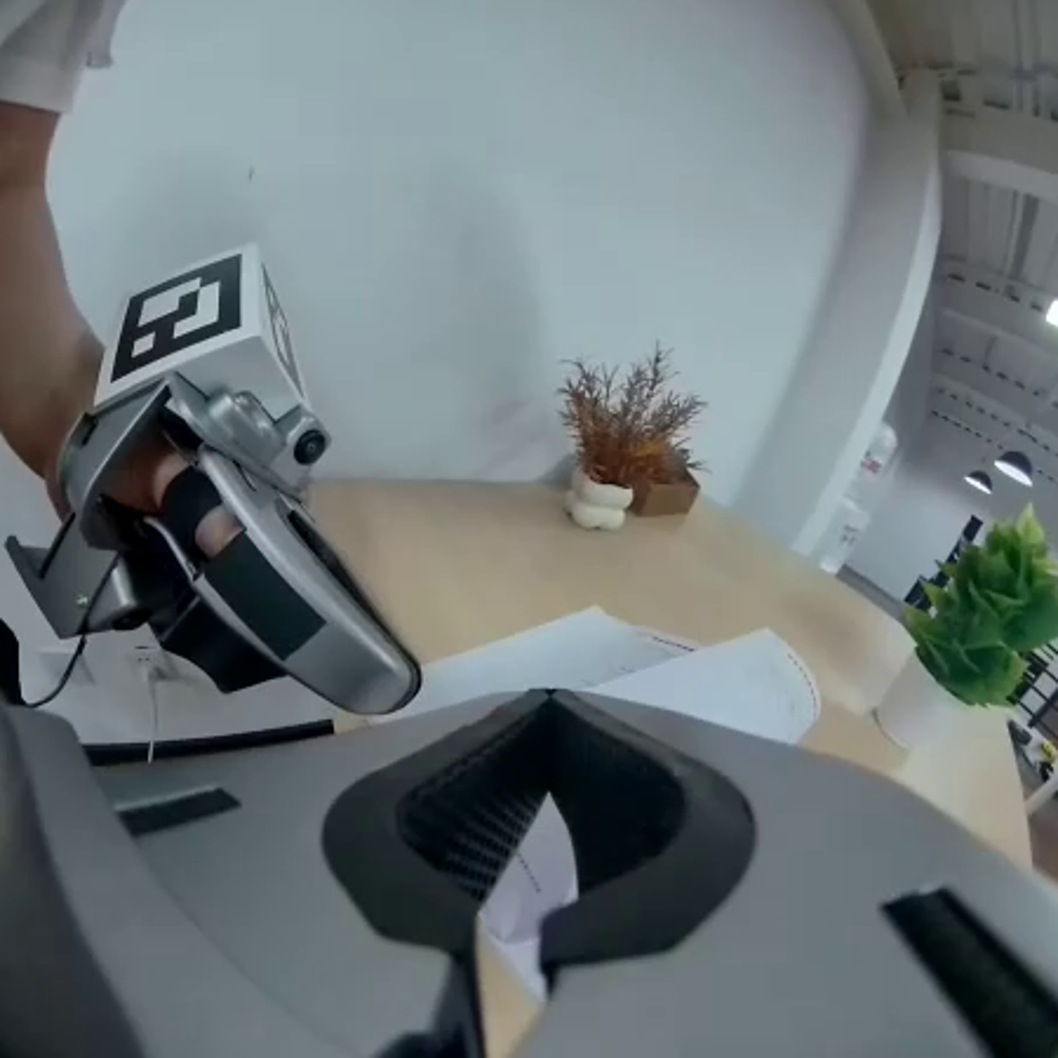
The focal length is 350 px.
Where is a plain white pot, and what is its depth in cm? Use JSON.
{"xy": [596, 506], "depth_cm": 55.4}
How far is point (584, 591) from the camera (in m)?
0.418
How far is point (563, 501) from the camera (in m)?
0.644
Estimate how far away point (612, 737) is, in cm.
7.8
